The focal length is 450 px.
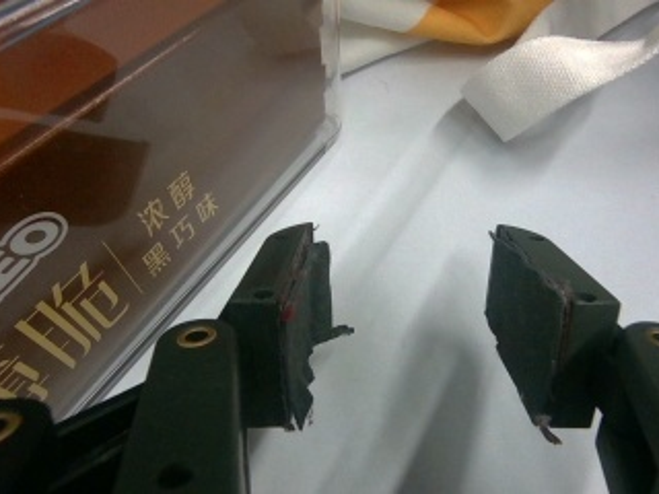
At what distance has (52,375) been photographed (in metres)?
0.095

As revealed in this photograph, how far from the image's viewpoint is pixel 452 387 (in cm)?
10.9

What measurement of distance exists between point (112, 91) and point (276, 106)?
1.94 inches

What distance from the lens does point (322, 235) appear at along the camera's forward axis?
0.137 metres

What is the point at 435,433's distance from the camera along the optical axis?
103 mm

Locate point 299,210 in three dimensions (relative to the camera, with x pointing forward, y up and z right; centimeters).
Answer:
(14.3, 1.1, -0.9)

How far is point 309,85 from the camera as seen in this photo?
0.132 metres

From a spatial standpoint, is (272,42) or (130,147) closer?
(130,147)

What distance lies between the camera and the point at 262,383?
71 mm

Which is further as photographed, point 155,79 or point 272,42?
point 272,42

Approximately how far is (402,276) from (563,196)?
0.062 m

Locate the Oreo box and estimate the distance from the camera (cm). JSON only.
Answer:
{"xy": [81, 206], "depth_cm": 8.5}

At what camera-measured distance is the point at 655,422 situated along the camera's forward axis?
5.1 cm

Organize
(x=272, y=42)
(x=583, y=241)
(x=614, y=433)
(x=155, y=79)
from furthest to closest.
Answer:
1. (x=583, y=241)
2. (x=272, y=42)
3. (x=155, y=79)
4. (x=614, y=433)

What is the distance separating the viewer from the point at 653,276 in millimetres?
123

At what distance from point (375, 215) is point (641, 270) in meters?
0.081

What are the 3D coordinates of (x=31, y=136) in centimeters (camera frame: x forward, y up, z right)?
(7.3, 1.7, -4.6)

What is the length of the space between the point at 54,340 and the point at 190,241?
3.7cm
